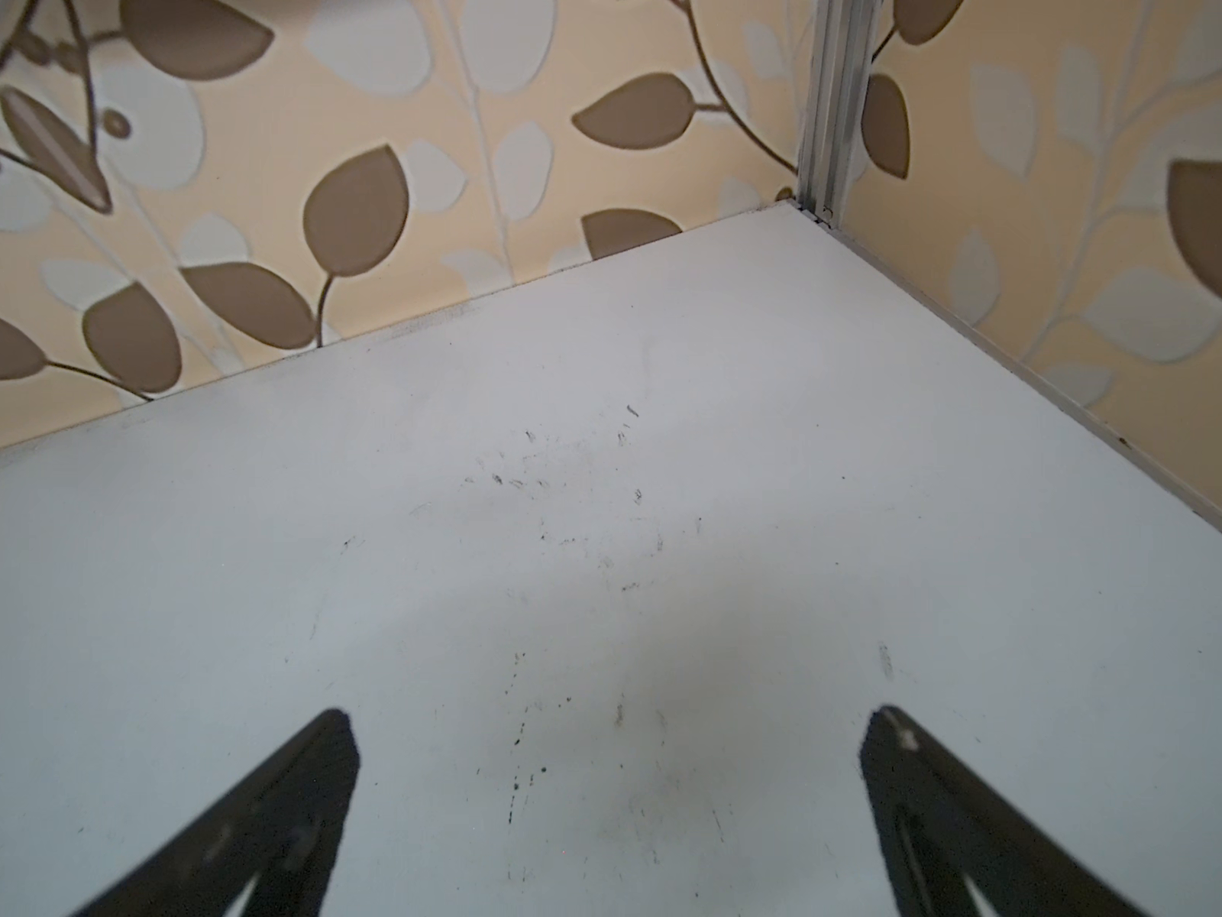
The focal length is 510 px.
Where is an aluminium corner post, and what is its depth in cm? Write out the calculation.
Location: (832, 96)
Opposite edges: (805, 104), (860, 114)
Span in the image = sqrt((860 - 805)**2 + (114 - 104)**2) = 56 px
True span ~ 5.0 cm
Distance = focal length * true span / span in the image = 510 * 5.0 / 56 = 45.5 cm
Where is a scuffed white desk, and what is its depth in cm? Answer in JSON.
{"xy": [573, 516], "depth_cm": 29.9}
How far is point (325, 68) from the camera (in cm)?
37.0
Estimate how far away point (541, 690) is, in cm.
23.7
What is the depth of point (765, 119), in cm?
48.1
